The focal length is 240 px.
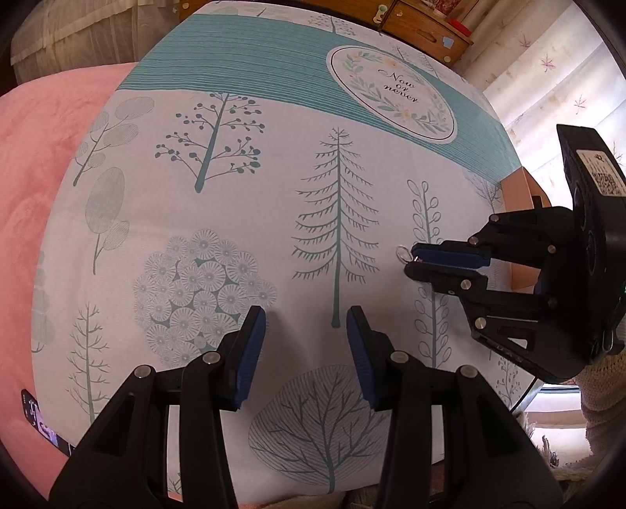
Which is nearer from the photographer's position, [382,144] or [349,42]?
[382,144]

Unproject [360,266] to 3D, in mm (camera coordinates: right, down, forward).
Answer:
(36, 13, 157)

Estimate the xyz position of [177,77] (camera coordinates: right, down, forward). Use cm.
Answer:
(-12.8, -16.6, 16.7)

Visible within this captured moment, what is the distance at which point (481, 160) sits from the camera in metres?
0.254

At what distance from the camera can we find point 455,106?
11.30 inches

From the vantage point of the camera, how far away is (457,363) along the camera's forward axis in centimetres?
15.7

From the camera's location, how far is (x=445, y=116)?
0.853ft

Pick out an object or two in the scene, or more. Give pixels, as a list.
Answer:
- pink bed [35,176]
- orange-brown box [517,193]
- ring [403,251]

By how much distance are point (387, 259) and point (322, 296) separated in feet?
0.182

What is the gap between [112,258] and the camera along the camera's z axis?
0.380 feet

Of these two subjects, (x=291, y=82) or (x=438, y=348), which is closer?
(x=438, y=348)

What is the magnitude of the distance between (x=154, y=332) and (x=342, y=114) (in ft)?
0.746

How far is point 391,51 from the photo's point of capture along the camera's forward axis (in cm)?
29.2

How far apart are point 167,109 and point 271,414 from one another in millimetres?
240

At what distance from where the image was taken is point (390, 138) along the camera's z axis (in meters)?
0.205

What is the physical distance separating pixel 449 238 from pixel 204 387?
211 millimetres

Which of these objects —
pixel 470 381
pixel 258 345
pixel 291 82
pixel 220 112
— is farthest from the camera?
pixel 291 82

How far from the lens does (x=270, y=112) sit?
6.97 inches
